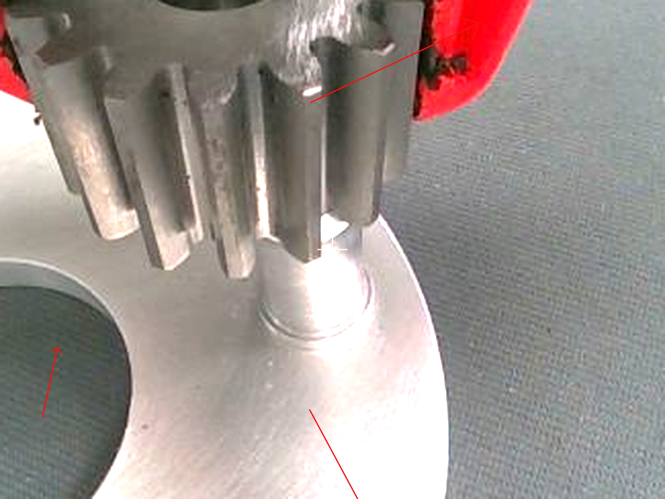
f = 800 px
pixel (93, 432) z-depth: 118 mm
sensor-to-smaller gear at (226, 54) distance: 72 mm
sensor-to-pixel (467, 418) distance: 115 mm
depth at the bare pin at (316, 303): 111 mm
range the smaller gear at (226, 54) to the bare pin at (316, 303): 47 mm
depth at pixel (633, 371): 118 mm
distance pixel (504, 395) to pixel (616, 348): 19 mm
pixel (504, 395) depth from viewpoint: 117 mm
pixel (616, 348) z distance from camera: 120 mm
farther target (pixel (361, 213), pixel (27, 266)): Pixel (27, 266)
